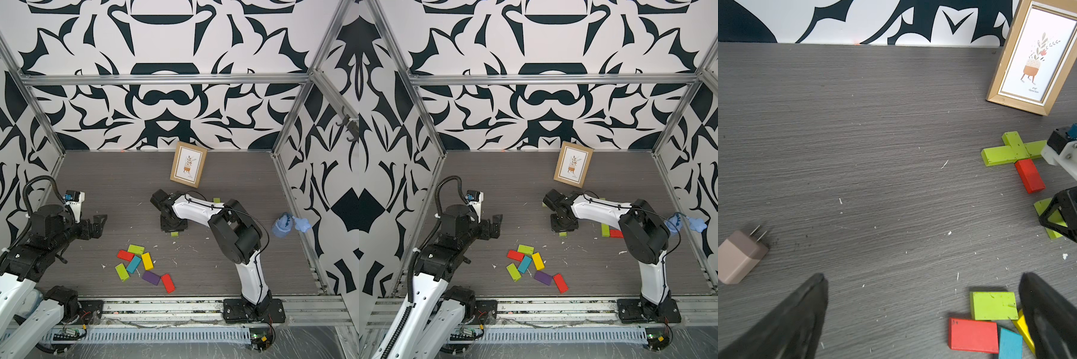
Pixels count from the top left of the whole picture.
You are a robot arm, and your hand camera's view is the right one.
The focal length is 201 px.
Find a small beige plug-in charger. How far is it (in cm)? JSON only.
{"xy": [734, 256], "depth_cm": 24.2}
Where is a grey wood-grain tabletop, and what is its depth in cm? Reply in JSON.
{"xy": [844, 140], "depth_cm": 36.6}
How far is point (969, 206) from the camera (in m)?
0.339
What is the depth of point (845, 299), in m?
0.258
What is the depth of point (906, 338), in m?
0.250
